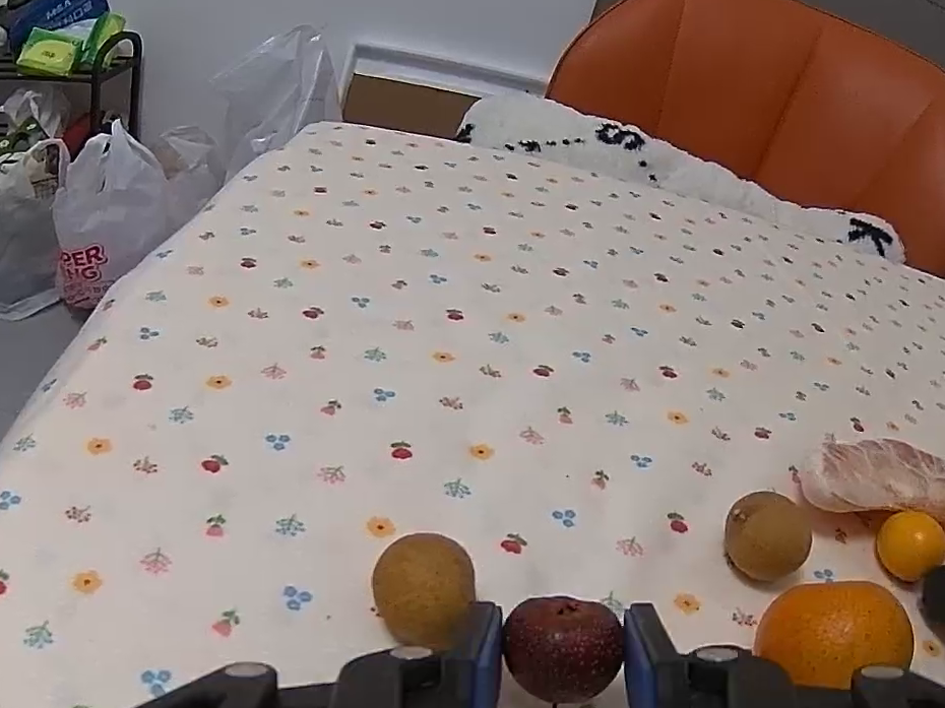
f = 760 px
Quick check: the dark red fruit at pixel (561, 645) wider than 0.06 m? no
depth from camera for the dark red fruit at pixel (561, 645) It's roughly 0.144 m from the lens.
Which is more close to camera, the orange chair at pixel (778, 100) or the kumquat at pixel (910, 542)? The kumquat is closest.
